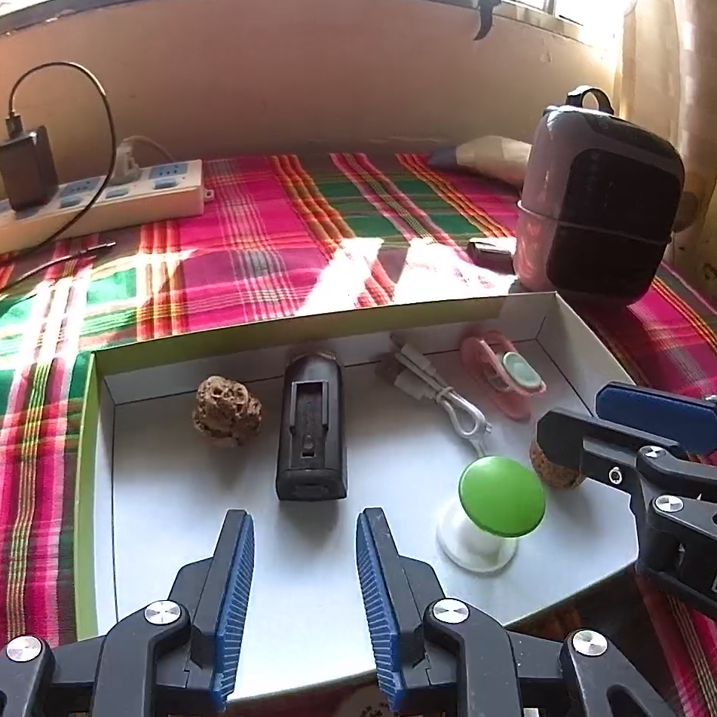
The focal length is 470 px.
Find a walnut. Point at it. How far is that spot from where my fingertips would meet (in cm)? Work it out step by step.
Where the fingertips would meet: pixel (302, 525), depth ≈ 13.1 cm
Walnut: pixel (226, 409), depth ≈ 17.7 cm
Forward = object depth - fingertip depth = 17.7 - 13.1 = 4.6 cm
Right of the fingertips ≈ -2.9 cm
Down from the fingertips ≈ -3.3 cm
Total distance = √(forward² + right² + down²) = √(4.6² + (-2.9)² + (-3.3)²) = 6.4 cm
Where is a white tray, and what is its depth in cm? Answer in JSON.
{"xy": [114, 383], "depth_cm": 20.1}
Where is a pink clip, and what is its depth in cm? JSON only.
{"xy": [503, 363], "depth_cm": 20.5}
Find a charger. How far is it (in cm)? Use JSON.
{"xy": [28, 167], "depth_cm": 29.6}
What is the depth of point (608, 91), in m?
0.444
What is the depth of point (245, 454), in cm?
19.4
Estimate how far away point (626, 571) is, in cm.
14.8
